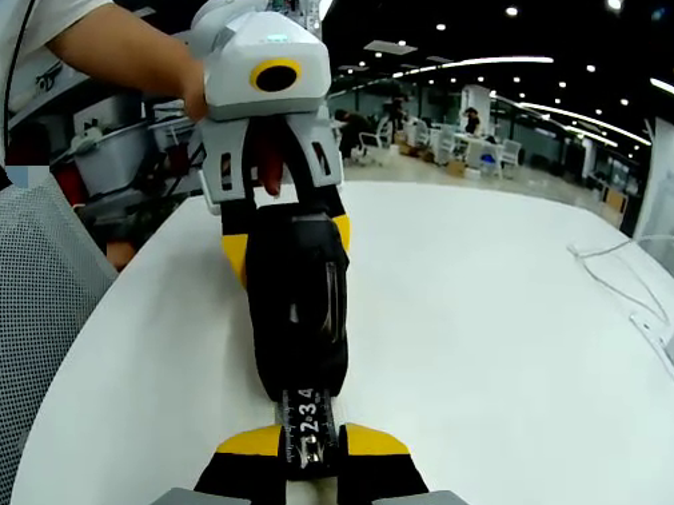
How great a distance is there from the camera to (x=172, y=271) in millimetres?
226

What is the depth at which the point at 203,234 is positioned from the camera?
0.991ft

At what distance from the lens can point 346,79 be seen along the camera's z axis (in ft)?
14.88

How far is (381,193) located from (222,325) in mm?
331

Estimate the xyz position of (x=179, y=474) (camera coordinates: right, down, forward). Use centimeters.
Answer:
(-7.1, 10.0, 8.4)

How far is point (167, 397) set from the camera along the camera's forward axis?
0.393 feet

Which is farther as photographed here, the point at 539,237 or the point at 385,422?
the point at 539,237

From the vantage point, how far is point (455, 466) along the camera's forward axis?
97 mm

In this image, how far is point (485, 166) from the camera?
3521 mm

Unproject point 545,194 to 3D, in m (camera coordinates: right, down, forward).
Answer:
(2.970, -0.912, 3.177)

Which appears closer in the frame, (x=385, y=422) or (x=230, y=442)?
(x=230, y=442)

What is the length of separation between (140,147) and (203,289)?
1.18m

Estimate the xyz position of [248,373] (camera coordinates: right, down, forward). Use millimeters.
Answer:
(-49, 67, 142)

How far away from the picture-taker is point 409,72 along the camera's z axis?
440.4cm

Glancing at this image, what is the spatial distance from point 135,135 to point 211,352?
4.017ft

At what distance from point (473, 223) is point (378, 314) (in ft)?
0.79

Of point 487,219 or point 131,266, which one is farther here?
point 487,219

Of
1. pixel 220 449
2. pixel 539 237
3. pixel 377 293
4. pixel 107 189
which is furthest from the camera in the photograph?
pixel 107 189

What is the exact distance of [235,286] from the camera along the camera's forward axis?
0.21 meters

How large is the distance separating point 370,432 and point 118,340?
17.9cm

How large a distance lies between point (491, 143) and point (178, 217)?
4266 millimetres

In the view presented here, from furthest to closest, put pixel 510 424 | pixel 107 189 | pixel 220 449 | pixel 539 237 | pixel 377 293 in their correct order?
1. pixel 107 189
2. pixel 539 237
3. pixel 377 293
4. pixel 510 424
5. pixel 220 449

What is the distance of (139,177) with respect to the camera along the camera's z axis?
0.97m
